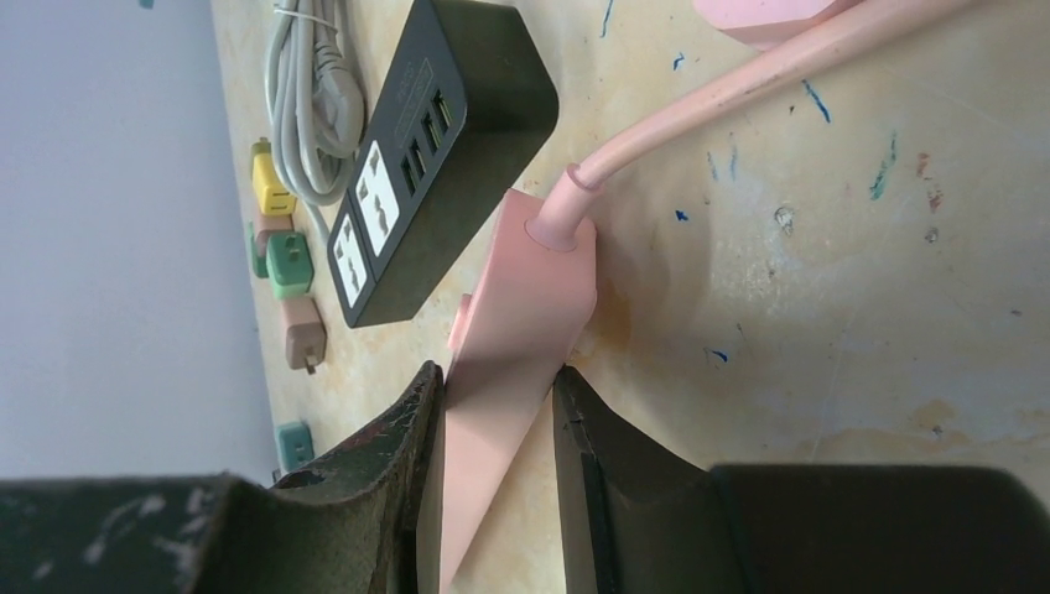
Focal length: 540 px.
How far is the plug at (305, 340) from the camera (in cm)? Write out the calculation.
Physical size: about 6.3 cm
Edges: (300, 296), (309, 373)
Apparent size = sqrt((309 - 300)^2 + (373 - 296)^2) = 78 px
Distance = focal length * physical size / apparent size = 540 * 6.3 / 78 = 43.6 cm
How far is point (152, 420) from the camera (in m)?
0.692
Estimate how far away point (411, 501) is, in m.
0.069
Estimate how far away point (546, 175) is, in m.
0.168
